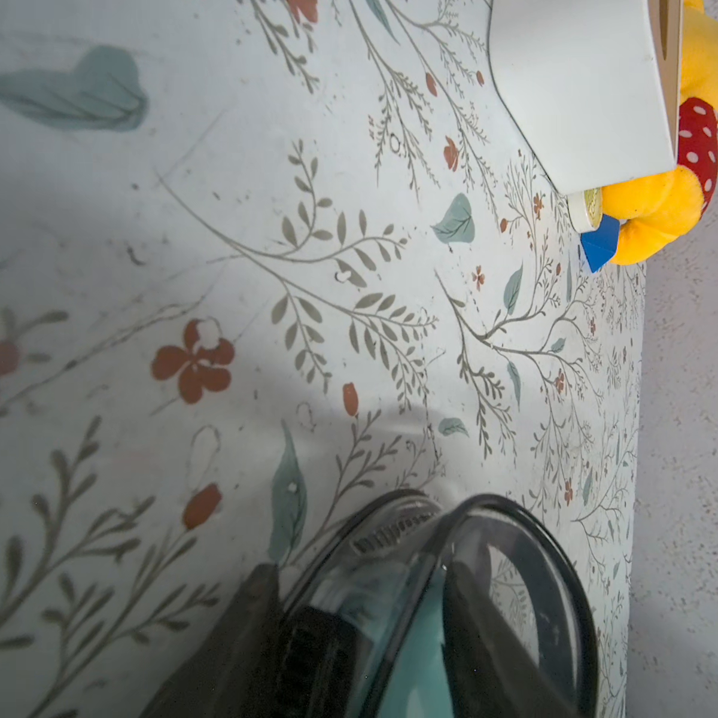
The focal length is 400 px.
What is the fingertip distance to the yellow toy at (664, 200)? Give it in cm. Answer in JSON. Answer: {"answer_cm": 33.8}
